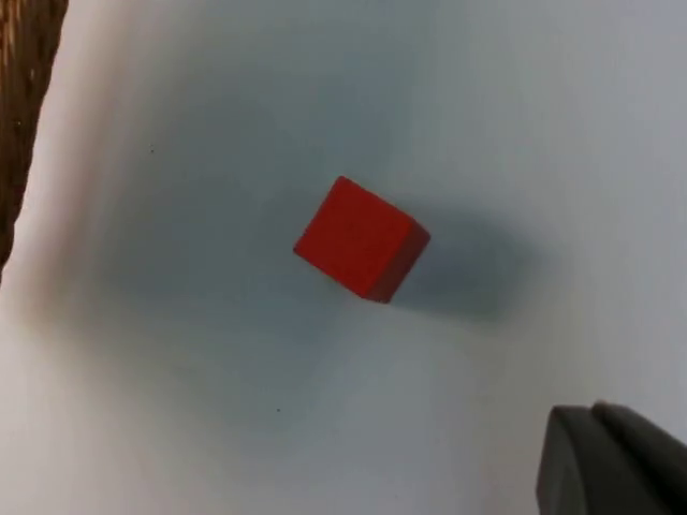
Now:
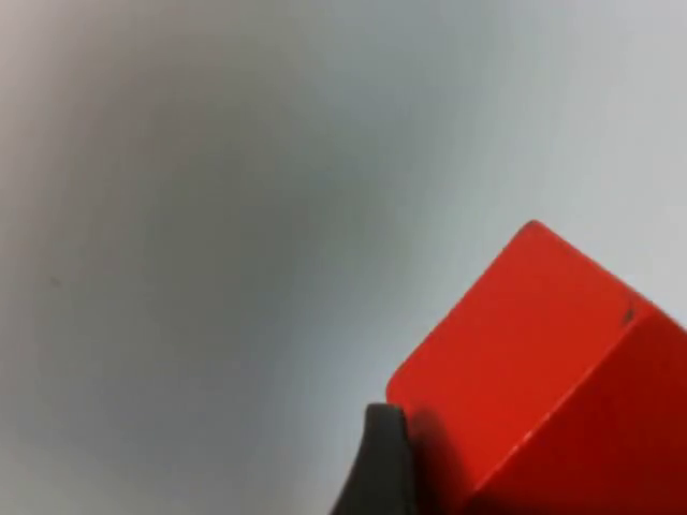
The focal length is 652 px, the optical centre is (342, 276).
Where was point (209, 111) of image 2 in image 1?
[226, 25]
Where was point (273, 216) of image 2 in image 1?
[269, 84]
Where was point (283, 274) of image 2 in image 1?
[279, 122]
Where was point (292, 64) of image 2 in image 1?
out of view
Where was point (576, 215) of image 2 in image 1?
[484, 35]
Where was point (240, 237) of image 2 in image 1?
[250, 102]
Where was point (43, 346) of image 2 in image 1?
[143, 194]
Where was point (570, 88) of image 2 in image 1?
out of view
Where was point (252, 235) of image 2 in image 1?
[257, 99]
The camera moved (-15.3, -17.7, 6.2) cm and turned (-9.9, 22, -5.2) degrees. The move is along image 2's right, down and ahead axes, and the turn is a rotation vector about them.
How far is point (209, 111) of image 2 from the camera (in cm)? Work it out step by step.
Same point in image 1: (226, 25)
Lens distortion: small
Without the rotation = (226, 25) rotated by (9.9, -22, 5.2) degrees = (-57, -198)
Parallax in y = -198 - 111 = -309 px
Pixels from centre = -198 - 276 = -474 px
Depth = (focal length * move down - pixels from centre * move ahead) / parallax = (652 * (-17.7) - (-474) * 6.2) / (-309) = (-11540.4 - (-2938.8)) / (-309) = -8601.6 / (-309) = 27.8 cm
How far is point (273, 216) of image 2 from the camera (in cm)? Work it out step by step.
Same point in image 1: (269, 84)
Lens distortion: small
Without the rotation = (269, 84) rotated by (9.9, -22, 5.2) degrees = (1, -103)
Parallax in y = -103 - 216 = -319 px
Pixels from centre = -103 - 276 = -379 px
Depth = (focal length * move down - pixels from centre * move ahead) / parallax = (652 * (-17.7) - (-379) * 6.2) / (-319) = (-11540.4 - (-2349.8)) / (-319) = -9190.6 / (-319) = 28.8 cm
